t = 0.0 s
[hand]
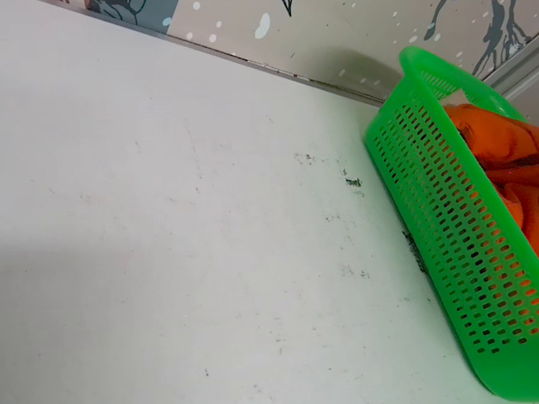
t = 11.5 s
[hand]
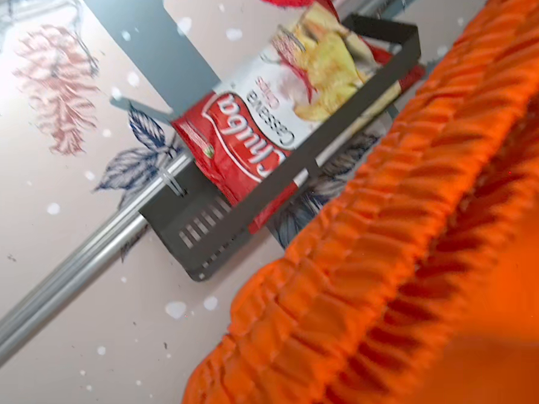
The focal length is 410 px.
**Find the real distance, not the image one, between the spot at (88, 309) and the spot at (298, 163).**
38.1 cm

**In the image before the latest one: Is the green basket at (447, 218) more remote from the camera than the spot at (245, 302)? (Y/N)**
Y

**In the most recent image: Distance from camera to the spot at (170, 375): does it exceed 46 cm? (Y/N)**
Y

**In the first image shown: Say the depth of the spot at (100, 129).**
28.1 cm

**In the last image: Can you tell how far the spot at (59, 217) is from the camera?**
55.4 cm

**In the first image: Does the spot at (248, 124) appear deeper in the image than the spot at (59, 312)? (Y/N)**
Y

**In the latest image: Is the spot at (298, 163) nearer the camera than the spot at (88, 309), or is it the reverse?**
the spot at (298, 163)

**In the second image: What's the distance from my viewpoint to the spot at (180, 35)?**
59.3 cm

